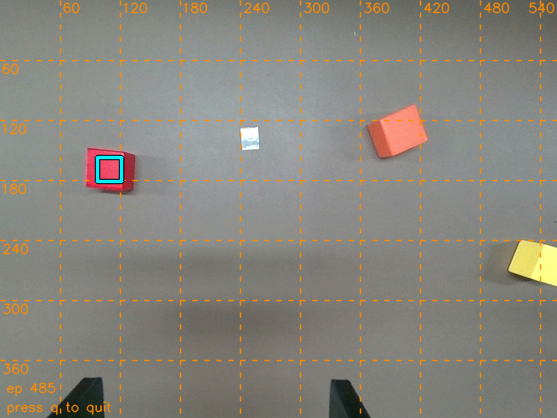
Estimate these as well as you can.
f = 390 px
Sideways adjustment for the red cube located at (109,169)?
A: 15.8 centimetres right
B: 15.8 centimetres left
B
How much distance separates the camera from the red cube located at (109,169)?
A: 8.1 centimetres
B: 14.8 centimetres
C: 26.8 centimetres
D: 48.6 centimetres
D
